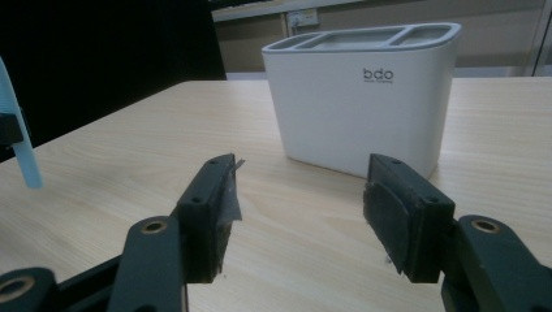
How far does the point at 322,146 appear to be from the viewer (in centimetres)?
26.1

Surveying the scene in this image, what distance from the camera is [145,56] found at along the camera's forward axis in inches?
55.28

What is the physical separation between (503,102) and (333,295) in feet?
1.056

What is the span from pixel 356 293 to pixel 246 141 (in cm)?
23.3

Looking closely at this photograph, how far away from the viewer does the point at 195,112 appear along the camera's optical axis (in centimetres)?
48.2

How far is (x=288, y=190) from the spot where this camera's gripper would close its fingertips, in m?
0.148

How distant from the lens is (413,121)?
19.7 centimetres

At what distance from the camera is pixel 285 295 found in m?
0.172

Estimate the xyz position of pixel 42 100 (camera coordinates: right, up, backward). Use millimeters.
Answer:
(-899, 212, -1081)

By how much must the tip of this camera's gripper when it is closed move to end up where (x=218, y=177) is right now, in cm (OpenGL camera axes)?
(-2.6, 0.0, 3.0)

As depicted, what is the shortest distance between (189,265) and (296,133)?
212 millimetres

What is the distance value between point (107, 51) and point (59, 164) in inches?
42.46

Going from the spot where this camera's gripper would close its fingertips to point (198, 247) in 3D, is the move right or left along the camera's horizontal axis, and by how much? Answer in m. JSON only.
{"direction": "left", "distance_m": 0.028}

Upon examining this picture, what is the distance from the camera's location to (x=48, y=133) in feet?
3.657

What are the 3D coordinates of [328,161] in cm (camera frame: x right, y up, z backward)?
(5.0, -0.6, -26.7)

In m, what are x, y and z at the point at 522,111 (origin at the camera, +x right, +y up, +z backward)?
(0.270, 0.049, -0.307)

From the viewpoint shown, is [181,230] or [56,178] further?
[56,178]

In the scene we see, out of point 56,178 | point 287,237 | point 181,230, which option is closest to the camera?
point 181,230

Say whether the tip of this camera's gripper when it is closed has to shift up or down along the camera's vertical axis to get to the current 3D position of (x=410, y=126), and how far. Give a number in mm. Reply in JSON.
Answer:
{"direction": "up", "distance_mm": 27}

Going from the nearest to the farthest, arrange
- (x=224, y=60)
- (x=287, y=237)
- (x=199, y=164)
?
(x=287, y=237), (x=199, y=164), (x=224, y=60)

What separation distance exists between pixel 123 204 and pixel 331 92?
0.231 m

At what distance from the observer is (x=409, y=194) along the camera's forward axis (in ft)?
0.247

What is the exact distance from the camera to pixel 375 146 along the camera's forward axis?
225 millimetres

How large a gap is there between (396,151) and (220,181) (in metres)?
0.173

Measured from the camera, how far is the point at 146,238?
6.2 cm

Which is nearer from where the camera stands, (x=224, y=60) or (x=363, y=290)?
(x=363, y=290)

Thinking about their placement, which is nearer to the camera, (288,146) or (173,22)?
(288,146)
